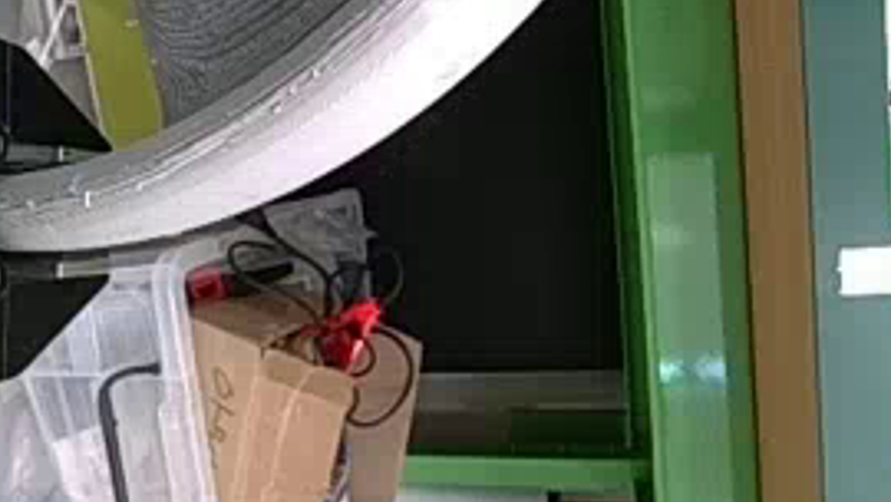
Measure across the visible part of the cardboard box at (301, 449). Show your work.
True size ≈ 22.7 cm
Edge pixels: (212, 449), (404, 449)
Apparent size = 404 - 212 = 192 px
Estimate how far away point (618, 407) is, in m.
1.263
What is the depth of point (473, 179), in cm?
123.8
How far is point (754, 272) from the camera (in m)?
0.409
